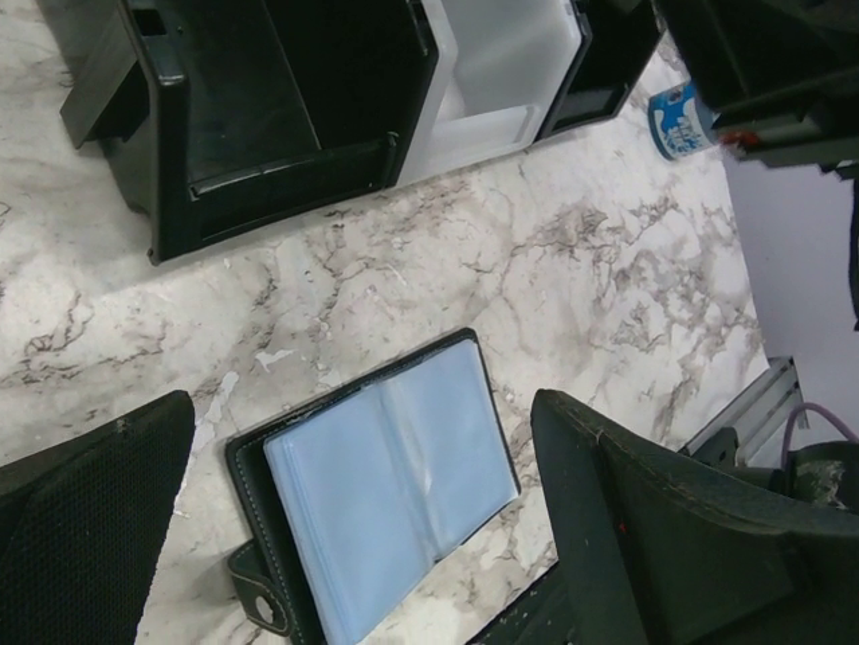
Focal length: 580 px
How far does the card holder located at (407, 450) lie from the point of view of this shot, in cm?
28
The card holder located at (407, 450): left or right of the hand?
right
